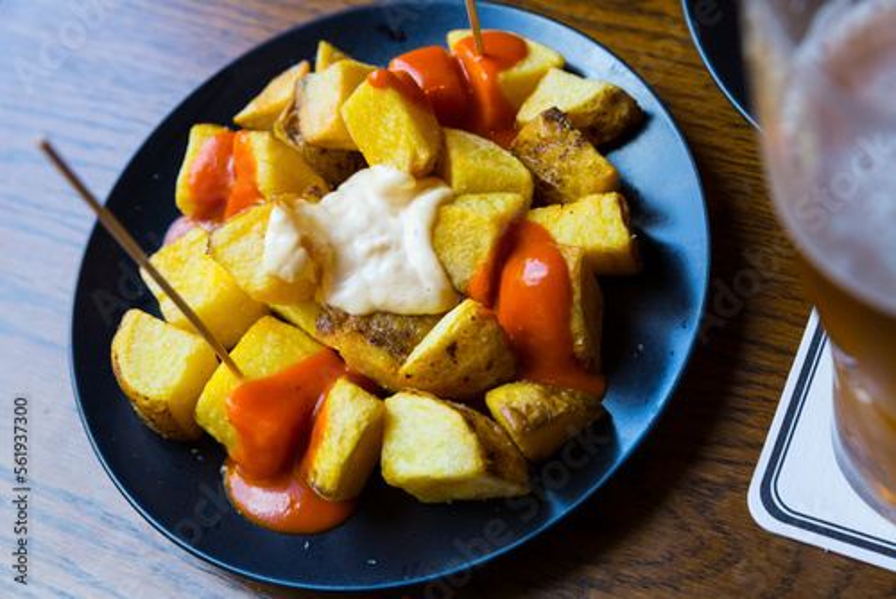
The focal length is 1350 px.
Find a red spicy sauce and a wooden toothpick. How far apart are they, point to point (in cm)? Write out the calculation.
Red spicy sauce: pixel (282, 447), depth ≈ 34.1 cm
Wooden toothpick: pixel (138, 255), depth ≈ 32.0 cm
Gap across the image ≈ 5.7 cm
Depth gap = 34.1 - 32.0 = 2.1 cm
Total distance = sqrt(gap across the image^2 + depth gap^2) = sqrt(5.7^2 + 2.1^2) = 6.1 cm
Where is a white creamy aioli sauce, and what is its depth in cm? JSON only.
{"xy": [366, 244], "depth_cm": 35.8}
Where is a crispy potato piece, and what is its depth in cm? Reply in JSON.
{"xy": [448, 451], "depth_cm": 31.8}
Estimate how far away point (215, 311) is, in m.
0.37
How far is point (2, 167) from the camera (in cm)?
44.9
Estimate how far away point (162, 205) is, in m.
0.41
